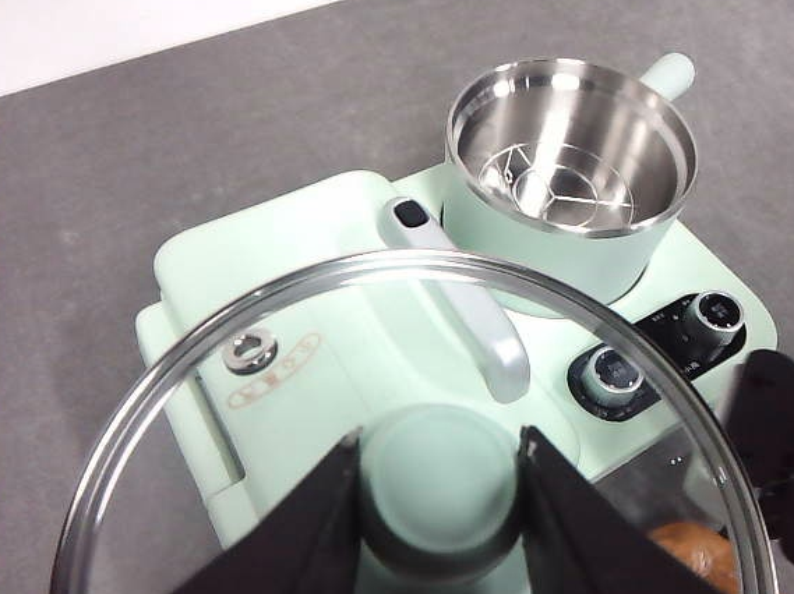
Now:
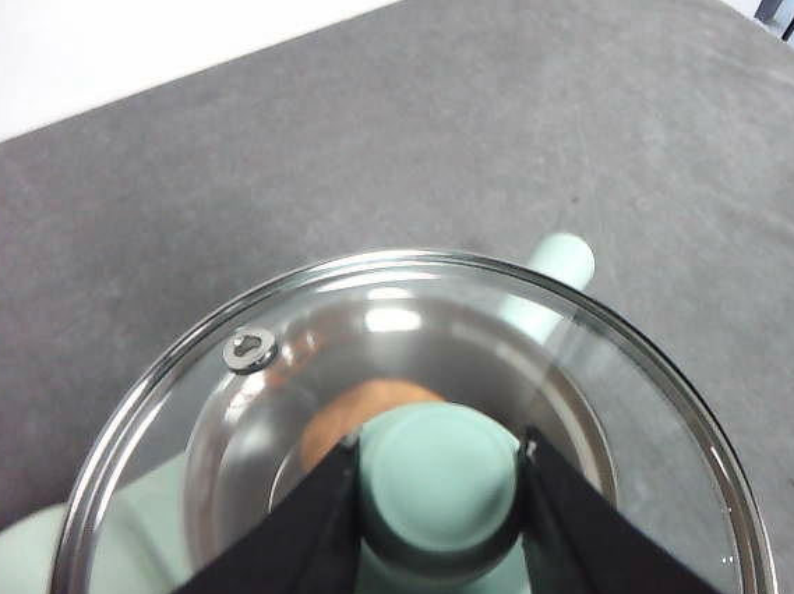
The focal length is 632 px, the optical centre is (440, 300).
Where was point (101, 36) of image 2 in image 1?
out of view
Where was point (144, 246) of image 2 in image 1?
[370, 86]
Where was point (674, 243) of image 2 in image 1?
[760, 114]
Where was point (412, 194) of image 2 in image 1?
hidden
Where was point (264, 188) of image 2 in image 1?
[448, 58]
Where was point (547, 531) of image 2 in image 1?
on the gripper
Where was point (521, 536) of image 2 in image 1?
on the gripper
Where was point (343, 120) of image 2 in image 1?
[506, 19]
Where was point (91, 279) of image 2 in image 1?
[337, 102]
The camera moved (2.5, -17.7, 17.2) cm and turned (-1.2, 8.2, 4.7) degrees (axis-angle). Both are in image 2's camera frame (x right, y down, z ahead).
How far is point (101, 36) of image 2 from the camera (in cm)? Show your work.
In image 1: out of view, so can't triangulate
Depth: about 46.5 cm
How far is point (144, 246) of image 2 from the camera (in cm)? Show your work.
In image 1: (370, 86)
Lens distortion: small
With the camera's turn undone = (370, 86) rotated by (1.2, -8.2, -4.7) degrees = (257, 75)
Parallax in y = 75 - 246 = -171 px
Pixels from centre = 75 - 300 = -225 px
Depth = (focal length * move down - pixels from centre * move ahead) / parallax = (632 * (-17.7) - (-225) * 17.2) / (-171) = (-11186.4 - (-3870)) / (-171) = -7316.4 / (-171) = 42.8 cm
